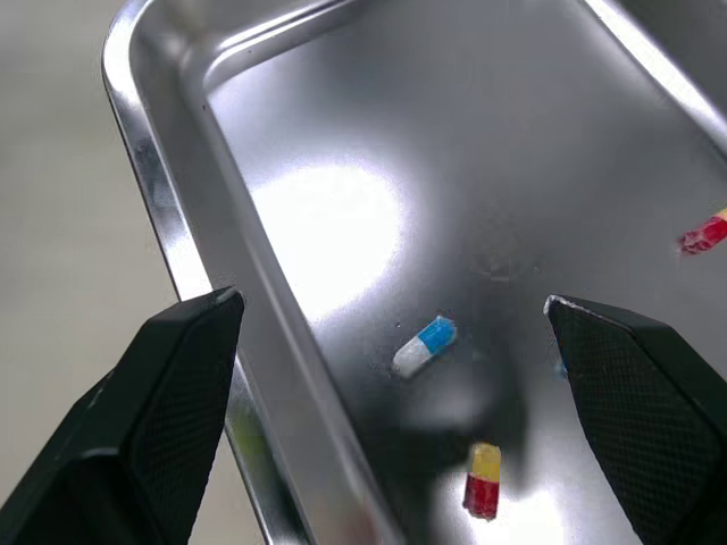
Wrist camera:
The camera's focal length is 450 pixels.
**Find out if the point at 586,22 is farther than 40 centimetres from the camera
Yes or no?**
No.

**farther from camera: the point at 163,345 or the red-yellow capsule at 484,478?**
red-yellow capsule at 484,478

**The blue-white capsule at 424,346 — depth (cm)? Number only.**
14.5

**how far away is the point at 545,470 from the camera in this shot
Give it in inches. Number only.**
5.2

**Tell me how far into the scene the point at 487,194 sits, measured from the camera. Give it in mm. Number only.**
163

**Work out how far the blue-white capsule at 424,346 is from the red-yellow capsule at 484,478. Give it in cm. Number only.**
4.2

